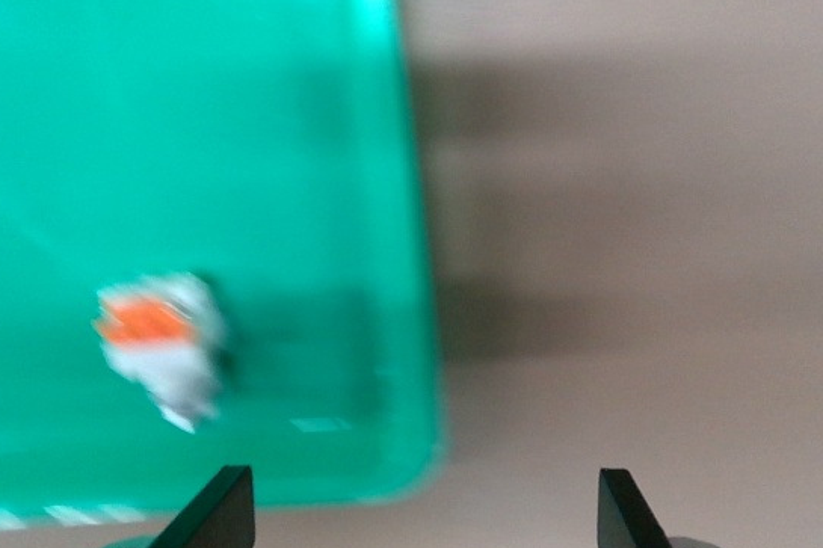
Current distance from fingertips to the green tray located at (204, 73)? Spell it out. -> Seventeen centimetres.
